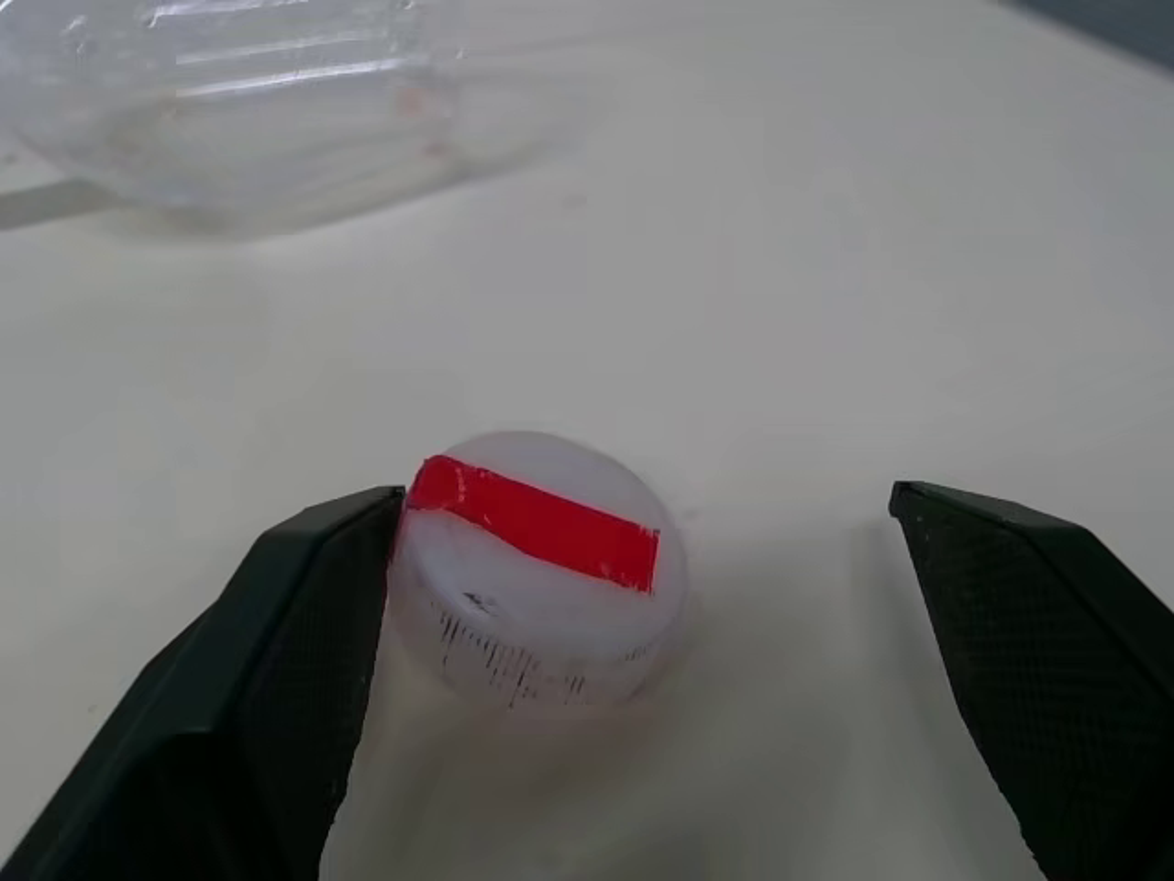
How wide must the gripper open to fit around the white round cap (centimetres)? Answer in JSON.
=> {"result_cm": 3.7}
